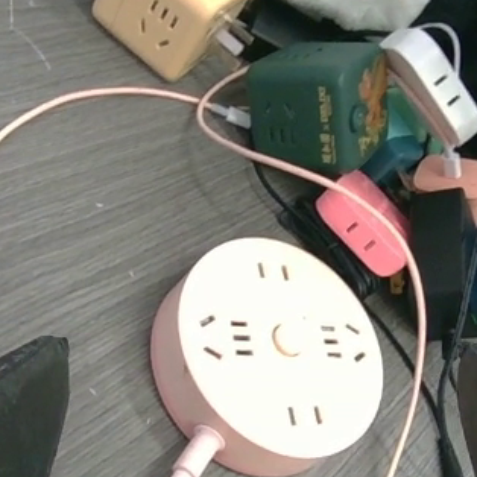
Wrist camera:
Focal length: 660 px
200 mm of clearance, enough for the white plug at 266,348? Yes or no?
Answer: yes
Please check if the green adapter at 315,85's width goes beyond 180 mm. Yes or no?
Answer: no
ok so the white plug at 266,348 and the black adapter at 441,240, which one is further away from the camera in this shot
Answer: the black adapter
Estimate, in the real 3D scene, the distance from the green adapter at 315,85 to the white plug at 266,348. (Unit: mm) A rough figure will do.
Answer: 133 mm
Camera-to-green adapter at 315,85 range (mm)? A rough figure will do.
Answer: 318 mm
